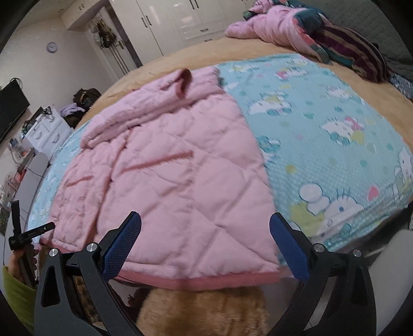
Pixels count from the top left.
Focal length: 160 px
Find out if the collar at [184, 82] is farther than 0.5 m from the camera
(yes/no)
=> No.
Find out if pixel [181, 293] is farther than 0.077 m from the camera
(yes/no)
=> Yes.
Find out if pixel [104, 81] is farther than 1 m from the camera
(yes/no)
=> Yes.
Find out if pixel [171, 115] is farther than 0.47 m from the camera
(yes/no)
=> No.
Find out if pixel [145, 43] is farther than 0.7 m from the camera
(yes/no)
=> Yes.
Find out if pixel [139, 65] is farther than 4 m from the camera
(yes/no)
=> No.
